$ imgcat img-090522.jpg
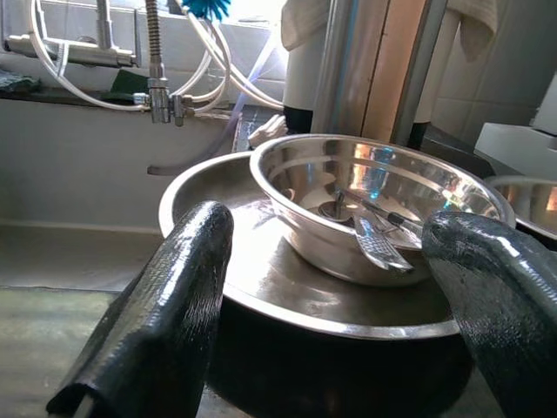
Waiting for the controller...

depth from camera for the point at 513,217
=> Roughly 177 mm
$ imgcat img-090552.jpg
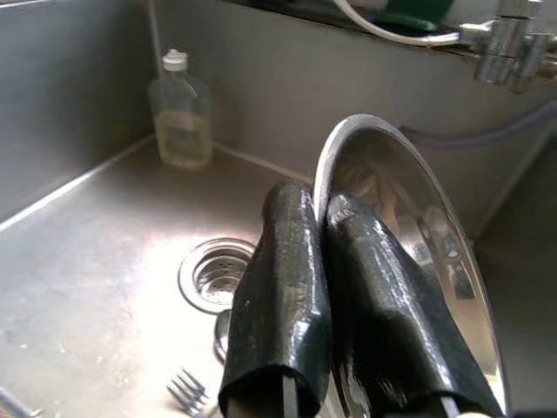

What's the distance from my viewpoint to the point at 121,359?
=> Roughly 321 mm
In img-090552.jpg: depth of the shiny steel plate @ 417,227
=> Roughly 193 mm
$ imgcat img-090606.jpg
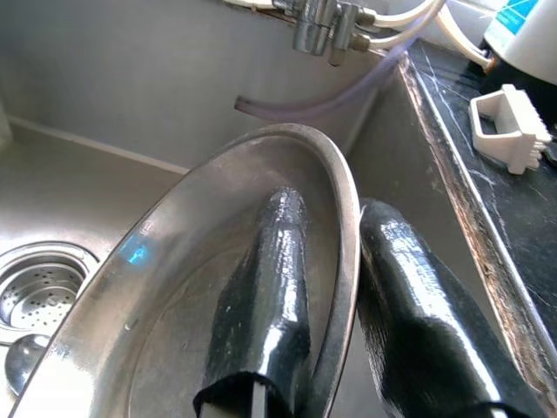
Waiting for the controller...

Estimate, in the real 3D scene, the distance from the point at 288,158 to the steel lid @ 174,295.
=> Roughly 102 mm
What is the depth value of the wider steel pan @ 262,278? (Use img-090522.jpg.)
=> Roughly 190 mm
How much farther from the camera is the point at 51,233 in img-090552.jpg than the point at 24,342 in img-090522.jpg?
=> 275 mm
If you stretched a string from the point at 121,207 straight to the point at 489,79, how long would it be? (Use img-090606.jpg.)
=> Roughly 397 mm
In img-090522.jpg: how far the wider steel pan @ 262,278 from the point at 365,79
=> Roughly 246 mm
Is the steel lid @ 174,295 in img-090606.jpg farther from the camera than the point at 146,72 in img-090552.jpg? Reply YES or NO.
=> NO
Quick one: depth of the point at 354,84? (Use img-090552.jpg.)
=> Roughly 416 mm
